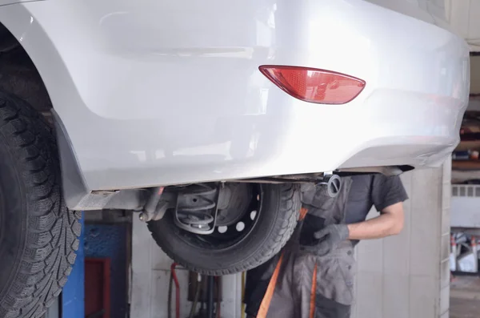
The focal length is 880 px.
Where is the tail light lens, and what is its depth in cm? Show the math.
Pixel: (314, 84)
Edges: (260, 70), (359, 92)
Apparent span = sqrt((359 - 260)**2 + (92 - 70)**2) = 101 px
Real span ~ 26.1 cm
Depth = focal length * real span / apparent span = 880 * 26.1 / 101 = 227.4 cm
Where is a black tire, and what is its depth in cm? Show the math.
Pixel: (241, 251)
Edges: (170, 256), (297, 216)
Apparent span = sqrt((297 - 170)**2 + (256 - 216)**2) = 133 px
Real span ~ 47.4 cm
Depth = focal length * real span / apparent span = 880 * 47.4 / 133 = 313.6 cm
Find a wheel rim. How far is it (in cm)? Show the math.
Pixel: (230, 231)
Edges: (195, 246), (261, 207)
Apparent span = sqrt((261 - 195)**2 + (246 - 207)**2) = 77 px
Real span ~ 28.1 cm
Depth = focal length * real span / apparent span = 880 * 28.1 / 77 = 321.1 cm
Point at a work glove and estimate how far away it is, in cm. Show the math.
Pixel: (330, 238)
Edges: (315, 250), (346, 225)
Apparent span = sqrt((346 - 315)**2 + (250 - 225)**2) = 40 px
Real span ~ 16.5 cm
Depth = focal length * real span / apparent span = 880 * 16.5 / 40 = 363.0 cm
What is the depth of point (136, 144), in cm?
226.3
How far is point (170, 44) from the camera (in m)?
2.240
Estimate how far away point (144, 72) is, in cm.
225.1
